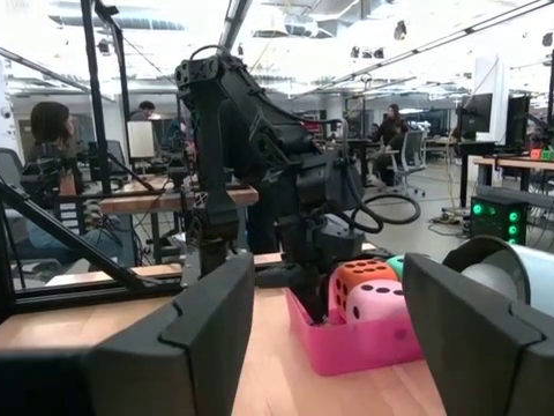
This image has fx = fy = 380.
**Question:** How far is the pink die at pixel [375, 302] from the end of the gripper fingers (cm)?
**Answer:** 38.3 cm

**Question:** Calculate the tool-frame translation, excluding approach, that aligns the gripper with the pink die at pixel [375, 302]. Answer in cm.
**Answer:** 8.5 cm right and 22.3 cm down

